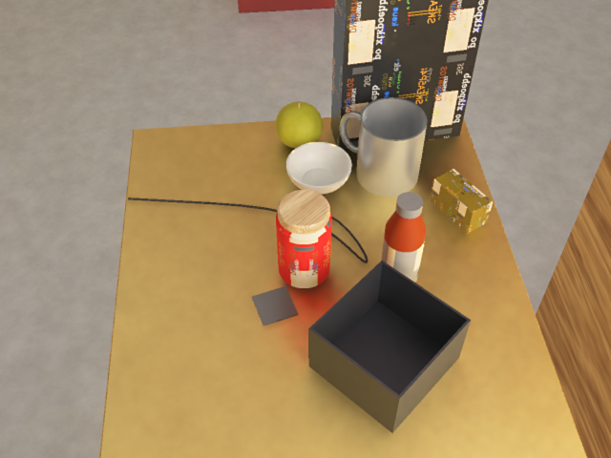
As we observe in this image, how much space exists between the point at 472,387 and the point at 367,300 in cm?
16.0

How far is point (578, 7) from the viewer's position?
3014 mm

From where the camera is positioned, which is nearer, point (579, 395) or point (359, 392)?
point (359, 392)

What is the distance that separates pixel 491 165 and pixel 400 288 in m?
1.645

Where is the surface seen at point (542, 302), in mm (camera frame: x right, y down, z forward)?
(541, 169, 1621)

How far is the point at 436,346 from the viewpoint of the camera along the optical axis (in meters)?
0.859

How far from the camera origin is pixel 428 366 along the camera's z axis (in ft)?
2.467

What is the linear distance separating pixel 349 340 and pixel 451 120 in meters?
0.407

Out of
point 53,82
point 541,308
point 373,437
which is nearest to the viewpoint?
point 373,437

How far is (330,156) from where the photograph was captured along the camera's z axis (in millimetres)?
1056

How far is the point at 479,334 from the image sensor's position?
874 mm

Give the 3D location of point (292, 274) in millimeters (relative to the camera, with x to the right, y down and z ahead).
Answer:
(-16, 57, 896)

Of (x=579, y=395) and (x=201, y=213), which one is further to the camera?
(x=579, y=395)

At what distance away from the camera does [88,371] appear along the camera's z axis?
1.881 metres

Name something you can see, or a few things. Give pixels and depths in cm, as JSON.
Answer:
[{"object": "bin", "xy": [387, 343], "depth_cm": 86.2}, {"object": "jar", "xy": [304, 239], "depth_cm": 84.0}]

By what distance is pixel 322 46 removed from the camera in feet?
9.307

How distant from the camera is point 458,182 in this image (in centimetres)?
98.2

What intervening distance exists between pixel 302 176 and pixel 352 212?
9.8cm
